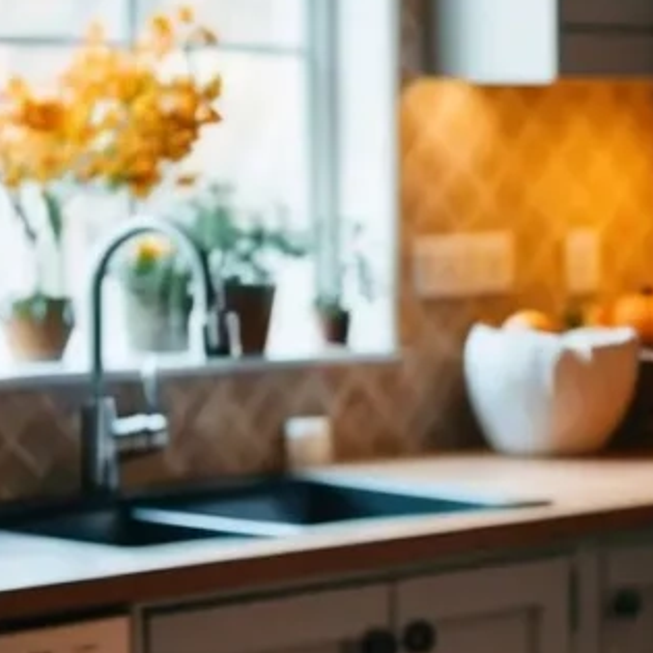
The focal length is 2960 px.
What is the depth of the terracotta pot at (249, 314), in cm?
441.4
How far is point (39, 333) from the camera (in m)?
4.16
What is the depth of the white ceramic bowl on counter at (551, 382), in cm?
464.1
